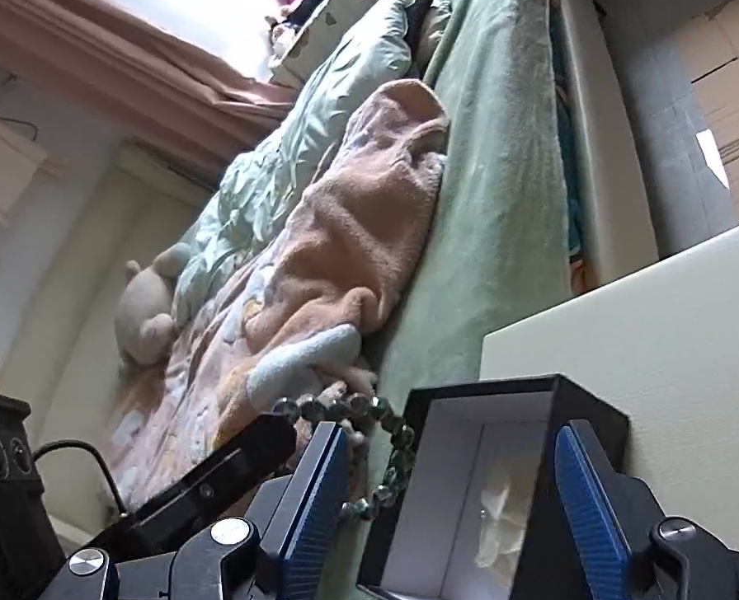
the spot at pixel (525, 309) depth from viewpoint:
38.1 centimetres.
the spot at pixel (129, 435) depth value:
149.0 centimetres.
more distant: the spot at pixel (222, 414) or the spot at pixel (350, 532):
The spot at pixel (222, 414).
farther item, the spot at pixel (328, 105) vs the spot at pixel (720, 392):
The spot at pixel (328, 105).
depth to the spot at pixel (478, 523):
25.6 centimetres.
